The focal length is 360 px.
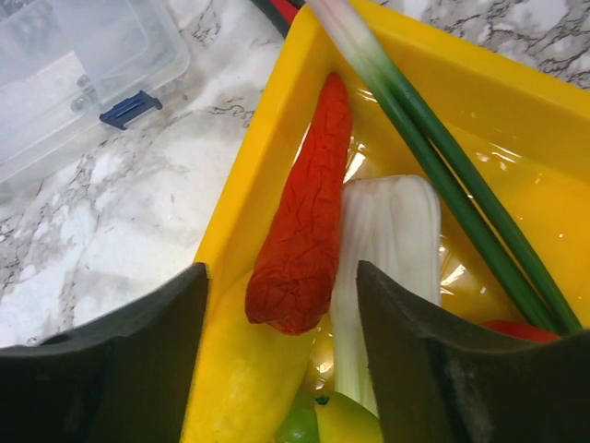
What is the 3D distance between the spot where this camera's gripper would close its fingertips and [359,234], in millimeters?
44

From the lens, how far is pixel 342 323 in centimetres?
18.2

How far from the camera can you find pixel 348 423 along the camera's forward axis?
5.52 inches

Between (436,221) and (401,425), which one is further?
(436,221)

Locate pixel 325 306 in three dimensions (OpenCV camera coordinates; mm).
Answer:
(12, 35, 151)

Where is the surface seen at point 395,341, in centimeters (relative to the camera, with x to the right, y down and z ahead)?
(2.6, 3.1, 9.5)

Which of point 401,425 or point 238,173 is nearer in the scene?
point 401,425

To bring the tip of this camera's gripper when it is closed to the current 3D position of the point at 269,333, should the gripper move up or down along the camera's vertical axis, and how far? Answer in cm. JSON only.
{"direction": "down", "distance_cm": 3.2}

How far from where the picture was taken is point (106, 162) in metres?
0.230

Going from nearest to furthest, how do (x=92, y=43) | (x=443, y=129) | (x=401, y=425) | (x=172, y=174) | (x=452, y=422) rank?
(x=452, y=422) → (x=401, y=425) → (x=443, y=129) → (x=92, y=43) → (x=172, y=174)

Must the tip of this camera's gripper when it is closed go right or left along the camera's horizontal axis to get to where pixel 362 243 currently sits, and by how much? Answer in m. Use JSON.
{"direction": "right", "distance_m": 0.037}

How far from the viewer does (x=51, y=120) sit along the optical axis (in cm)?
19.8

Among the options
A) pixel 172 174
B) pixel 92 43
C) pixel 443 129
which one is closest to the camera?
pixel 443 129

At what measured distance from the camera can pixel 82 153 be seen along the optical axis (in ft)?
0.757

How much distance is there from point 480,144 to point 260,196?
13.1 centimetres

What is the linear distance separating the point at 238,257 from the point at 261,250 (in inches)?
0.88

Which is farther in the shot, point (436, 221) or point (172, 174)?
point (172, 174)

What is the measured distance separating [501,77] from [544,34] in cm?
9.2

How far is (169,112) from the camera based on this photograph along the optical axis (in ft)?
0.738

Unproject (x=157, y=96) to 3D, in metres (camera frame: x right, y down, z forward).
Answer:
(-0.076, -0.069, 0.195)

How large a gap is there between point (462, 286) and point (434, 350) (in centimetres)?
16.2

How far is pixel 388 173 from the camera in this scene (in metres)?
0.214

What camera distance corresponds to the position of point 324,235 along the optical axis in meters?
0.154

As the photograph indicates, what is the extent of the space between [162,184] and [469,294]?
0.199 metres

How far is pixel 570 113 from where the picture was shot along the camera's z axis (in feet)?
0.493

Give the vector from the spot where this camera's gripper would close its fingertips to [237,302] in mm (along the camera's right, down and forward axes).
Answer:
(-23, 18, 26)

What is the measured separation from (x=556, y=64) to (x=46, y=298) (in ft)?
1.140
